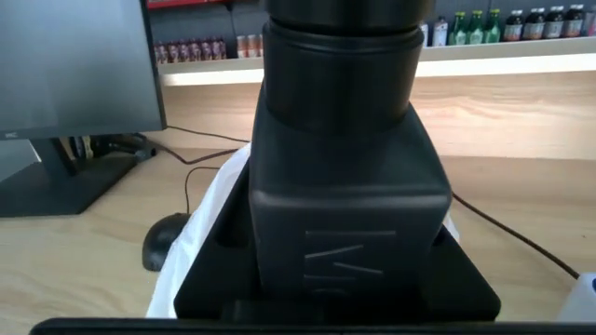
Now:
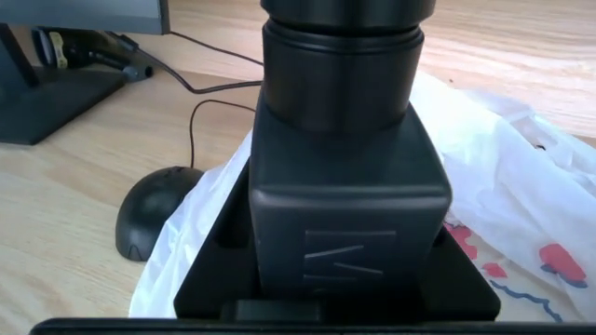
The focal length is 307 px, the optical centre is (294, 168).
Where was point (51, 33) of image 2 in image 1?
[83, 136]
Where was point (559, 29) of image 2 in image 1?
[420, 92]
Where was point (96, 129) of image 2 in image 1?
[120, 198]
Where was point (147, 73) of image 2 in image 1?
[152, 153]
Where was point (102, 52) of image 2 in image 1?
[119, 143]
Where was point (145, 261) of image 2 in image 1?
[160, 269]
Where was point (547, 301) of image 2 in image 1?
hidden
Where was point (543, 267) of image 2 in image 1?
hidden
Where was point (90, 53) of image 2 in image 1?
[110, 144]
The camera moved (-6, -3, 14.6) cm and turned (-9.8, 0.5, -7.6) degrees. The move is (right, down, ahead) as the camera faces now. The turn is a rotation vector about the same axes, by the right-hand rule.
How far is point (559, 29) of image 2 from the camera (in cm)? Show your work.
Match in image 1: (420, 92)
Lens distortion: small
Without the rotation = (420, 92) rotated by (9.8, -0.5, 7.6) degrees = (437, 52)
Shift in x = 437 - 559 = -122 px
Pixels from centre = 437 - 294 = 143 px
Depth = (focal length * move right - pixels from centre * move ahead) / shift = (307 * (-6) - 143 * 14.6) / (-122) = (-1842 - 2087.8) / (-122) = -3929.8 / (-122) = 32.2 cm
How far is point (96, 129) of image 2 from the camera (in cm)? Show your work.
Match in image 1: (120, 198)
Lens distortion: small
Without the rotation = (120, 198) rotated by (9.8, -0.5, 7.6) degrees = (117, 122)
Shift in x = 117 - 96 = 21 px
Pixels from centre = 117 - 294 = -177 px
Depth = (focal length * move right - pixels from centre * move ahead) / shift = (307 * (-6) - (-177) * 14.6) / 21 = (-1842 - (-2584.2)) / 21 = 742.2 / 21 = 35.3 cm
